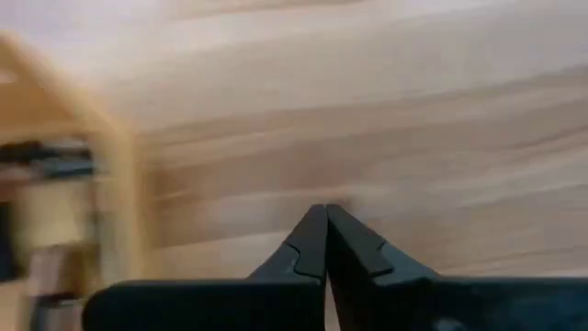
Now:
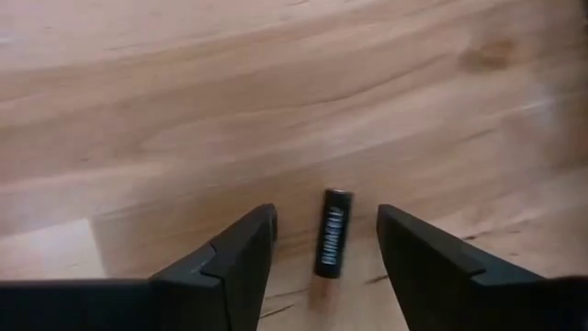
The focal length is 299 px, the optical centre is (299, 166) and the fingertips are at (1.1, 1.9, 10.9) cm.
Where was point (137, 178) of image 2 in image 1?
[360, 197]
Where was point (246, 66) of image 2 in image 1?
[444, 117]
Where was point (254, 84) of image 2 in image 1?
[450, 131]
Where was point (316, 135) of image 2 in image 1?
[500, 176]
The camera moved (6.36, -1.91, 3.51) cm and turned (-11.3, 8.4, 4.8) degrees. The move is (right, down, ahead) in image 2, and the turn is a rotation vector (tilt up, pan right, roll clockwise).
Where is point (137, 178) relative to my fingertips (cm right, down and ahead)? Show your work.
Match in image 1: (360, 197)
Lens distortion: small
With the camera's turn undone = (360, 197) rotated by (11.3, -8.4, -4.8) degrees = (315, 134)
Parallax in x = 315 - 137 = 178 px
Pixels from centre = 315 - 299 = 16 px
Depth = (focal length * move right - pixels from centre * move ahead) / parallax = (299 * 6.36 - 16 * 3.51) / 178 = (1901.64 - 56.16) / 178 = 1845.48 / 178 = 10.4 cm
Right of the camera = (x - centre x) * depth / focal length = (137 - 299) * 10.4 / 299 = -5.6 cm
Down from the camera = (y - centre y) * depth / focal length = (178 - 166) * 10.4 / 299 = 0.4 cm
Offset = (right, down, depth) - fingertips = (-5.6, 0.4, 10.4) - (1.1, 1.9, 10.9) = (-6.7, -1.5, -0.5) cm
Between the fingers? no
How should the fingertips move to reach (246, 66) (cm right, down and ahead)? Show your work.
Match in image 1: (444, 117)
Lens distortion: small
With the camera's turn undone = (444, 117) rotated by (11.3, -8.4, -4.8) degrees = (392, 48)
Parallax in x = 392 - 246 = 146 px
Pixels from centre = 392 - 299 = 93 px
Depth = (focal length * move right - pixels from centre * move ahead) / parallax = (299 * 6.36 - 93 * 3.51) / 146 = (1901.64 - 326.43) / 146 = 1575.21 / 146 = 10.8 cm
Right of the camera = (x - centre x) * depth / focal length = (246 - 299) * 10.8 / 299 = -1.9 cm
Down from the camera = (y - centre y) * depth / focal length = (66 - 166) * 10.8 / 299 = -3.6 cm
Offset = (right, down, depth) - fingertips = (-1.9, -3.6, 10.8) - (1.1, 1.9, 10.9) = (-3.0, -5.5, -0.1) cm
Between the fingers? no
